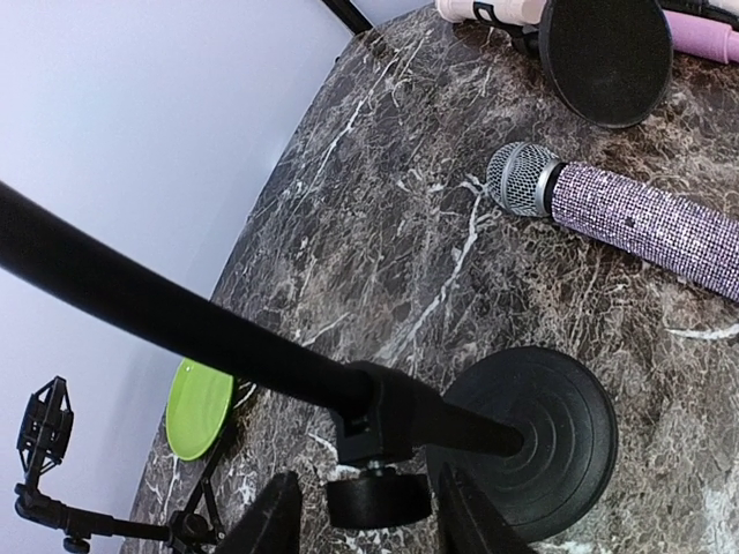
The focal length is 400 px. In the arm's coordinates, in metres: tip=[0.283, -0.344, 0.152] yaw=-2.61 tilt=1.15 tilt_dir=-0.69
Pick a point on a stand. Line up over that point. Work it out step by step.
Stand: at (516, 429)
Where the gripper would land: (369, 488)
Gap right in the picture ≈ 0.006 m
Gap up in the picture ≈ 0.032 m
Picture right, in the arm's axes = (cos(yaw), sin(yaw)) = (cos(-2.61), sin(-2.61)) = (-0.862, -0.507)
Picture up, in the arm's axes = (-sin(yaw), cos(yaw)) = (0.507, -0.862)
Move = gap right × picture right + gap up × picture up = 0.006 × (-0.862, -0.507) + 0.032 × (0.507, -0.862) = (0.011, -0.031) m
Target = tip + move = (0.283, -0.344) + (0.011, -0.031) = (0.294, -0.375) m
Length of the move = √(0.011² + (-0.031)²) = 0.033 m
Lined up before moving (within 0.02 m)? 0.033 ≥ 0.02, so no
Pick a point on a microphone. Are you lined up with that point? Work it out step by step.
Microphone: at (681, 236)
Where the gripper would land: (369, 488)
Gap right in the picture ≈ 0.120 m
Gap up in the picture ≈ 0.093 m
Picture right, in the arm's axes = (cos(yaw), sin(yaw)) = (cos(-2.61), sin(-2.61)) = (-0.862, -0.507)
Picture up, in the arm's axes = (-sin(yaw), cos(yaw)) = (0.507, -0.862)
Move = gap right × picture right + gap up × picture up = 0.120 × (-0.862, -0.507) + 0.093 × (0.507, -0.862) = (-0.056, -0.141) m
Target = tip + move = (0.283, -0.344) + (-0.056, -0.141) = (0.227, -0.485) m
Length of the move = √((-0.056)² + (-0.141)²) = 0.152 m
Lined up (within 0.02 m)? 0.152 ≥ 0.02, so no
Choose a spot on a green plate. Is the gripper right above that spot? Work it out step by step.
Green plate: at (199, 406)
Where the gripper would land: (369, 488)
Gap right in the picture ≈ -0.350 m
Gap up in the picture ≈ 0.113 m
Picture right, in the arm's axes = (cos(yaw), sin(yaw)) = (cos(-2.61), sin(-2.61)) = (-0.862, -0.507)
Picture up, in the arm's axes = (-sin(yaw), cos(yaw)) = (0.507, -0.862)
Move = gap right × picture right + gap up × picture up = -0.350 × (-0.862, -0.507) + 0.113 × (0.507, -0.862) = (0.359, 0.080) m
Target = tip + move = (0.283, -0.344) + (0.359, 0.080) = (0.642, -0.264) m
Length of the move = √(0.359² + 0.080²) = 0.368 m
Lined up (within 0.02 m)? 0.368 ≥ 0.02, so no
